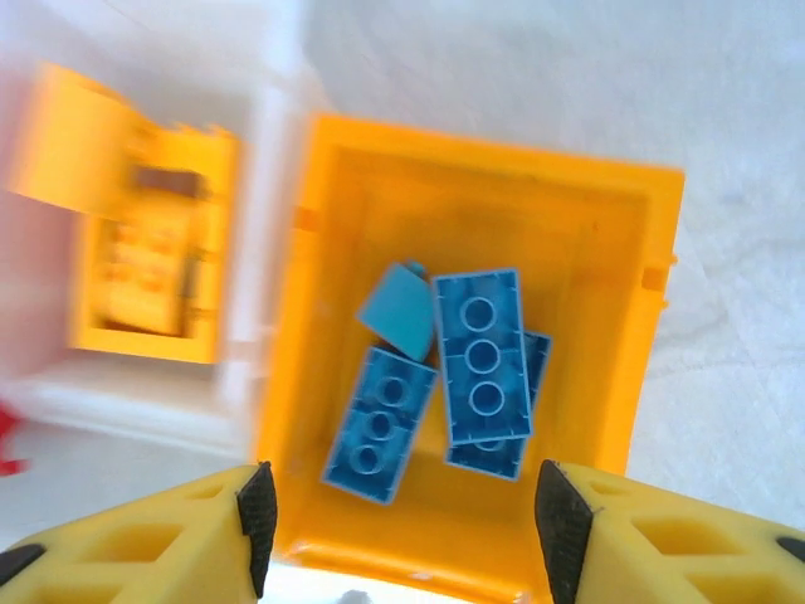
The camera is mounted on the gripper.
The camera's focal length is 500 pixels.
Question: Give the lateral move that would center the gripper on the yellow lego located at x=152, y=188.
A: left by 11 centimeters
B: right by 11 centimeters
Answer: A

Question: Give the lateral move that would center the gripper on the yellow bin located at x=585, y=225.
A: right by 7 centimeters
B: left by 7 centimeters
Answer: A

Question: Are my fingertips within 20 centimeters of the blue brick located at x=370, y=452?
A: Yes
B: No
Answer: A

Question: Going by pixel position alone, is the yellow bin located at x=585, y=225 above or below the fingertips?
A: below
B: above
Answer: B

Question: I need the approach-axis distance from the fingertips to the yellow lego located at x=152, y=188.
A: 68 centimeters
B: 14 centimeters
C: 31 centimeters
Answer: B

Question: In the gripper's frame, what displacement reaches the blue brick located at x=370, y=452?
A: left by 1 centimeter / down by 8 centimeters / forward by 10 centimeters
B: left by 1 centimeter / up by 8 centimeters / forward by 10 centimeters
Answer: A

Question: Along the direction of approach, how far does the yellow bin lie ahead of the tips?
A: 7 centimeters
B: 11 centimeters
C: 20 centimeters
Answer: B

